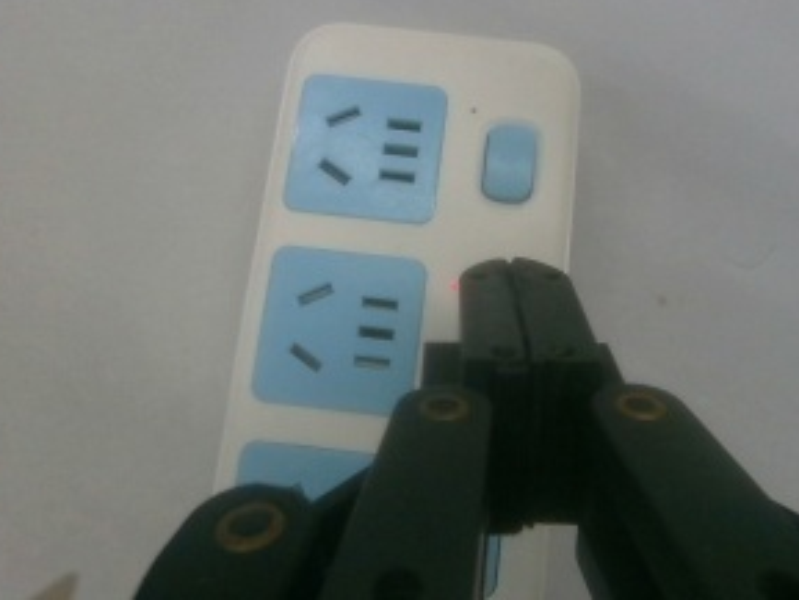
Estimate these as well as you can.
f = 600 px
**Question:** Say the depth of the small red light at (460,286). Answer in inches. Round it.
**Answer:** 4 inches.

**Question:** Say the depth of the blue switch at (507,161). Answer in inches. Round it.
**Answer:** 5 inches.

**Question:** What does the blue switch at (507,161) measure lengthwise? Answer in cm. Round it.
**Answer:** 2 centimeters.

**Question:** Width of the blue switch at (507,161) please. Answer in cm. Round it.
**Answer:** 1 centimeter.

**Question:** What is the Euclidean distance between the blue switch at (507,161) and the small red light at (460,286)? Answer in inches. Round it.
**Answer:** 2 inches.

